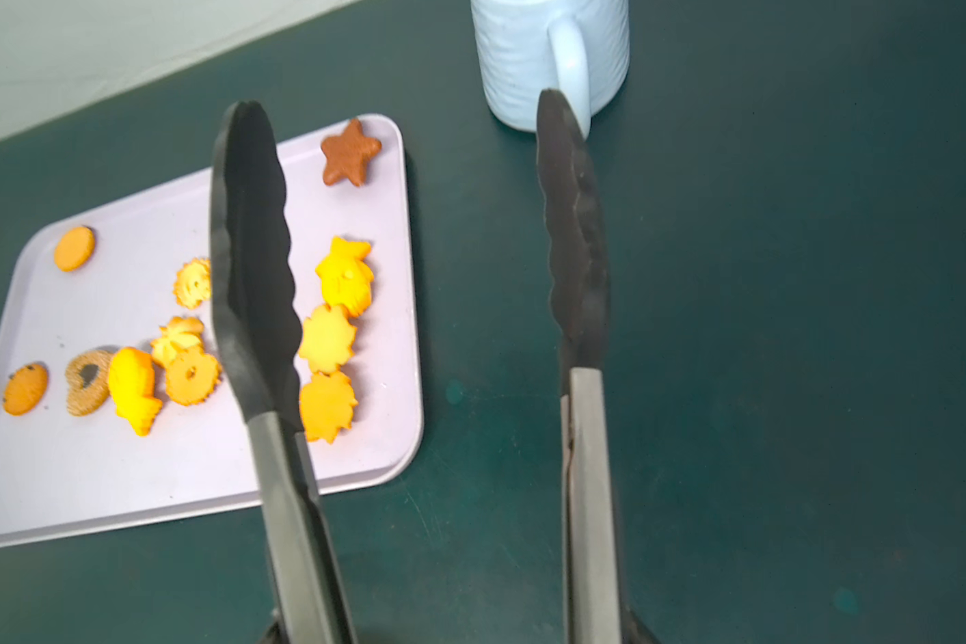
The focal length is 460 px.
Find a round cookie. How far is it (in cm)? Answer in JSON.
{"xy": [87, 369], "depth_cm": 37.1}
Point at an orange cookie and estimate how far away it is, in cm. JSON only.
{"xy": [27, 383], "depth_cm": 38.8}
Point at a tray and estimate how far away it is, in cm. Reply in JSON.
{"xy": [59, 475], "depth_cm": 35.1}
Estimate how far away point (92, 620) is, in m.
0.304
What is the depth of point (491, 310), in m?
0.298
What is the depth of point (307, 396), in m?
0.300
